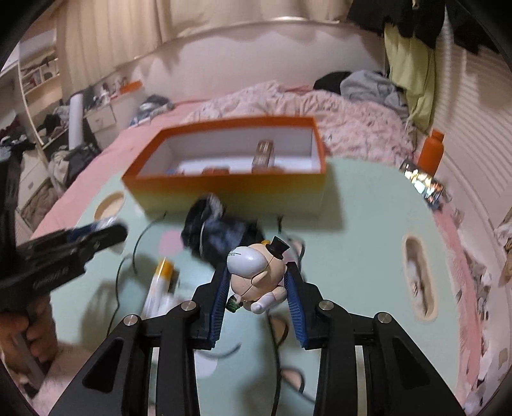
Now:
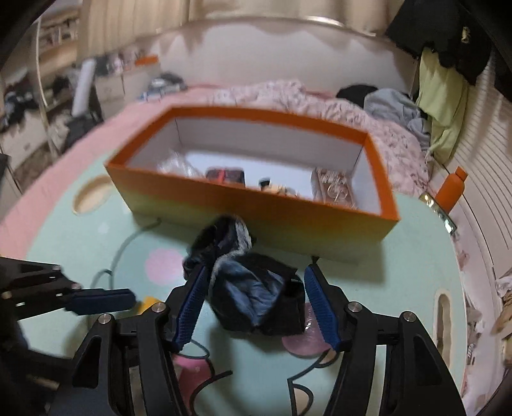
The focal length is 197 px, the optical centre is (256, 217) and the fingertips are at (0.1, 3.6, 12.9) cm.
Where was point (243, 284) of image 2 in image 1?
[220, 233]
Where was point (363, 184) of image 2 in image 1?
[314, 156]
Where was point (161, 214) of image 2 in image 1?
[167, 208]
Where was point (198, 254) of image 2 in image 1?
[189, 225]
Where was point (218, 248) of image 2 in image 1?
[201, 217]
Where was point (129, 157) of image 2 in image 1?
[136, 171]
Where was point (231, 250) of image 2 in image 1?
[209, 215]
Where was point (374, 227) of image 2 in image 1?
[317, 182]
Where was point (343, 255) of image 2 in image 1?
[302, 211]
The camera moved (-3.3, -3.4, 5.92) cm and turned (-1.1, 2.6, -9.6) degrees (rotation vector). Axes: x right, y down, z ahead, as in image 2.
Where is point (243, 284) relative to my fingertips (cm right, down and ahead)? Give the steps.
In image 1: (220, 233)
Lens distortion: small
Without the rotation = (220, 233) rotated by (1.1, -2.6, 9.6) degrees = (209, 222)
Disparity in y = 222 - 284 = -62 px
Pixels from centre = 222 - 217 = 5 px
Depth = (focal length * move down - pixels from centre * move ahead) / disparity = (197 * (-3.4) - 5 * 5.92) / (-62) = (-669.8 - 29.6) / (-62) = -699.4 / (-62) = 11.3 cm
Right of the camera: about -0.8 cm
Down from the camera: about 4.0 cm
From the fingertips = (right, down, depth) - fingertips = (-0.8, 4.0, 11.3) - (0.1, 3.6, 12.9) = (-0.9, 0.4, -1.6) cm
Between the fingers? yes
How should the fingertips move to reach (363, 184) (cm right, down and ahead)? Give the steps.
In image 1: (314, 156)
Lens distortion: too large to triangulate
Depth by eye: about 18.2 cm
Right of the camera: about 11.1 cm
Down from the camera: about -3.5 cm
From the fingertips = (right, down, depth) - fingertips = (11.1, -3.5, 18.2) - (0.1, 3.6, 12.9) = (11.0, -7.1, 5.3) cm
Between the fingers? no
